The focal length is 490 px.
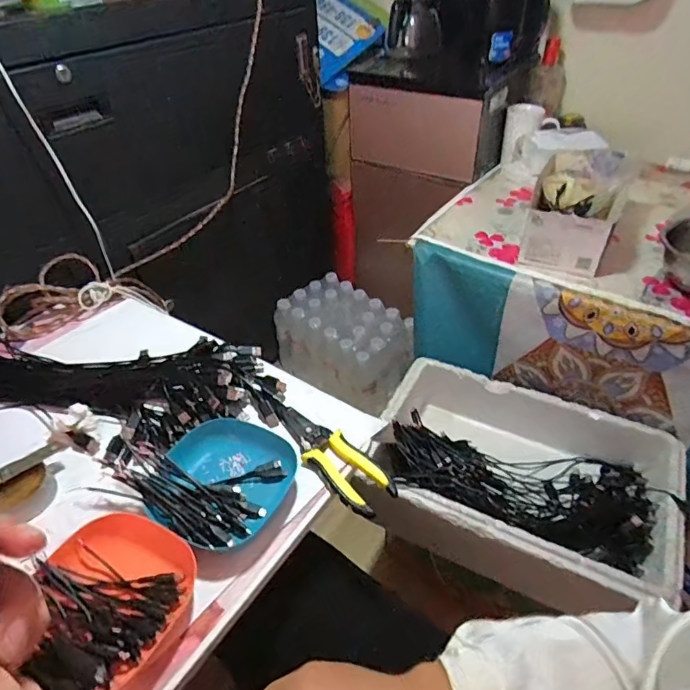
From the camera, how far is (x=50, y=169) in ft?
2.300

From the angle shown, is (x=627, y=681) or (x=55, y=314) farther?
(x=55, y=314)

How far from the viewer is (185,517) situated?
47.7 cm

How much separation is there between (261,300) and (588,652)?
3.470ft

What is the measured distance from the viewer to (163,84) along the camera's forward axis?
0.822 meters

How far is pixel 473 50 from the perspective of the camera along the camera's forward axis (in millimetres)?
1008

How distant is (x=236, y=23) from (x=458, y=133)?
18.02 inches

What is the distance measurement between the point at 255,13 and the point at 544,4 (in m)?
0.549

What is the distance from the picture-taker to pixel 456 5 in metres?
0.983

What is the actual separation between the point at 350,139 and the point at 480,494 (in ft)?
2.726

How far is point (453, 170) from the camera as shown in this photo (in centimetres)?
102.4

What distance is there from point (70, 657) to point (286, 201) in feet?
3.289

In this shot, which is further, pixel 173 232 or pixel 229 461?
pixel 173 232

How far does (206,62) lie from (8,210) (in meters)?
0.418

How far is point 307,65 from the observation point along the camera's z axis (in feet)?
3.380

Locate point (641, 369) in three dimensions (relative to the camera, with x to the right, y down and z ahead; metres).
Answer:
(0.443, 0.037, 0.724)

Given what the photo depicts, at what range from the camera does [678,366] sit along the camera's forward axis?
69.3 cm

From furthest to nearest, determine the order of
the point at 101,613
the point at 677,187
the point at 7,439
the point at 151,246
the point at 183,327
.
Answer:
the point at 677,187 → the point at 151,246 → the point at 183,327 → the point at 7,439 → the point at 101,613

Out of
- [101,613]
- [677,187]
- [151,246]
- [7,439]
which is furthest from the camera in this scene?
[677,187]

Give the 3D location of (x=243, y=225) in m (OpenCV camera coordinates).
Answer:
(-0.246, -0.292, 1.182)

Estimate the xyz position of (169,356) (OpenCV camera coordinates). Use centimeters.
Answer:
(-23.8, 1.5, 66.0)

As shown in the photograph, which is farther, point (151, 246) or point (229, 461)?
point (151, 246)

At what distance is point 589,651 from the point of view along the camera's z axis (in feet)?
1.113
